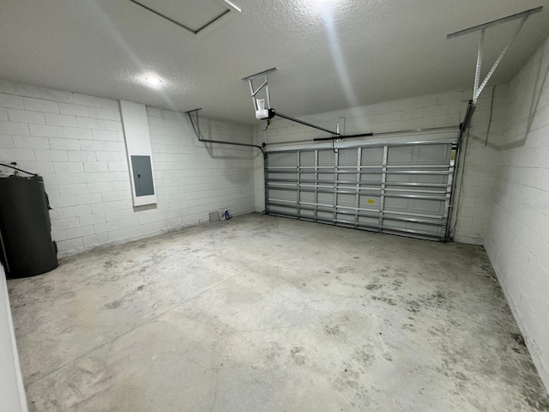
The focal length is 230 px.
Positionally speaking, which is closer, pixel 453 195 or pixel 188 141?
pixel 453 195

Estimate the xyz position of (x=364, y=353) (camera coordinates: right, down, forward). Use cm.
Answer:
(64, 105, 161)

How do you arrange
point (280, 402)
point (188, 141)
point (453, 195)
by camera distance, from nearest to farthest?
point (280, 402) < point (453, 195) < point (188, 141)

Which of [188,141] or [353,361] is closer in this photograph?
[353,361]

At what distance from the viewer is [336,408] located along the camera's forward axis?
1244 mm

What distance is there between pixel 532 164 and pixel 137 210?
539cm

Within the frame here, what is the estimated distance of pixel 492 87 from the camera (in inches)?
128

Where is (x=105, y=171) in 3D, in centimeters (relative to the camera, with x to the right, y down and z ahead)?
(-284, -58, 377)

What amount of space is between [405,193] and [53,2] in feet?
16.0

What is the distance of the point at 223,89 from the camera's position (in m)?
3.33

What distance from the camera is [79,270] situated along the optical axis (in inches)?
117

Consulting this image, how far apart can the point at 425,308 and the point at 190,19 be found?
10.3ft

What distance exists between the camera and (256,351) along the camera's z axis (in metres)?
1.64

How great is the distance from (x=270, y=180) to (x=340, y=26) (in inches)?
173

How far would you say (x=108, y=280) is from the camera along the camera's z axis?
2709mm

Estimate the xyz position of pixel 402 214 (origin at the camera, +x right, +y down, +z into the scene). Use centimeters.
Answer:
(242, 15, 425)

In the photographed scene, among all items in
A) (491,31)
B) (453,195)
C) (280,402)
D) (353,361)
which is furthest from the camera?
(453,195)

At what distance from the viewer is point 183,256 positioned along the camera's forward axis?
3395mm

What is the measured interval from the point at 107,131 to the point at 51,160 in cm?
88

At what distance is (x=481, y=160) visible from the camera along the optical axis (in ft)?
11.5

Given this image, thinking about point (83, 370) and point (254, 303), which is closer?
point (83, 370)

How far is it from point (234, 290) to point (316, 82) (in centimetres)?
290

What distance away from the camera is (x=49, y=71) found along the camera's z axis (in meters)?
2.64
